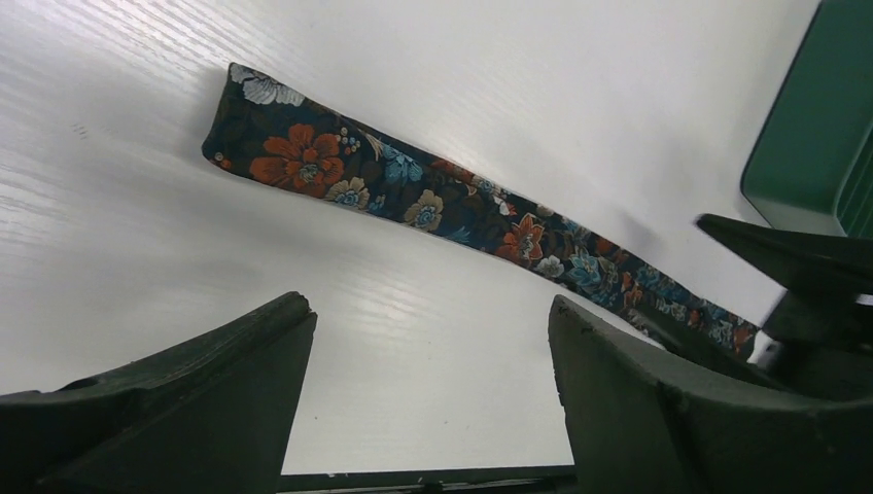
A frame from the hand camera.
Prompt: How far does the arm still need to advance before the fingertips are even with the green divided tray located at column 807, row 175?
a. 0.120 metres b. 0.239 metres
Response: b.

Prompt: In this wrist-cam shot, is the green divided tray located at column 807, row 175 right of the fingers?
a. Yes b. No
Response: a.

